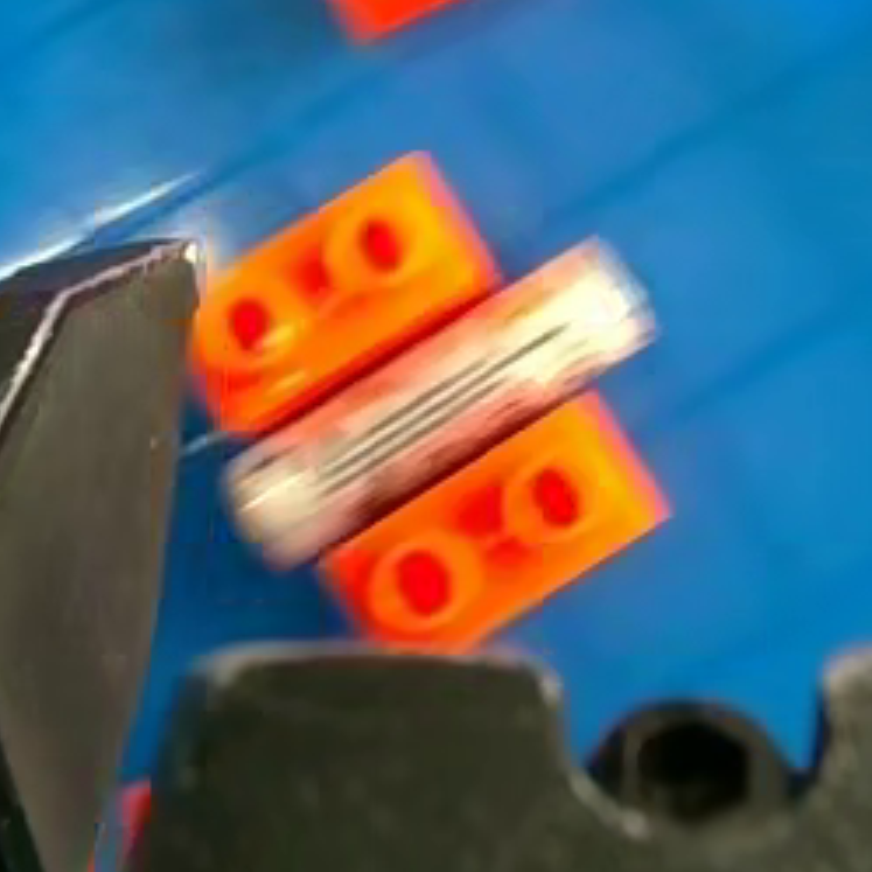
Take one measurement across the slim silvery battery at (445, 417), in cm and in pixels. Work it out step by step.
True span ≈ 1.3 cm
Opposite edges: (404, 350), (470, 457)
Span in the image = √((470 - 404)² + (457 - 350)²) = 126 px
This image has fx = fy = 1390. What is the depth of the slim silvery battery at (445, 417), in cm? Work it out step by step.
Distance = focal length × true span / span in the image = 1390 × 1.3 / 126 = 14.3 cm
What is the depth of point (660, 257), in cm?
15.8
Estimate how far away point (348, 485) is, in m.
0.142
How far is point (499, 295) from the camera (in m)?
0.146
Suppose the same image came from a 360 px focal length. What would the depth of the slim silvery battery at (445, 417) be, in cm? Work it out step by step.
Distance = focal length × true span / span in the image = 360 × 1.3 / 126 = 3.7 cm
